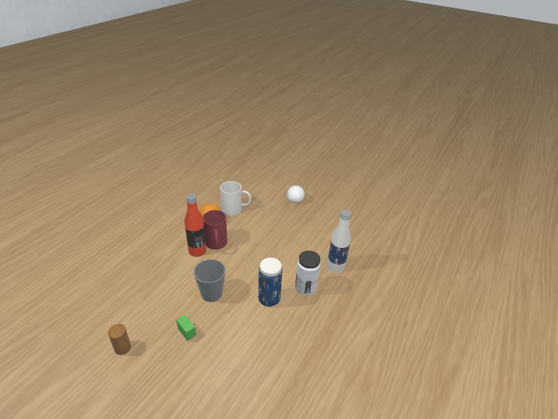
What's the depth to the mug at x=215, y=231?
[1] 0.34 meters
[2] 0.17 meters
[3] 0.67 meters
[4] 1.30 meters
[4]
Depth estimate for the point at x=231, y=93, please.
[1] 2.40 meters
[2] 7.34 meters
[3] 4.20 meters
[1]
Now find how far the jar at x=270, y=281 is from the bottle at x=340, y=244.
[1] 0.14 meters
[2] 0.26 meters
[2]
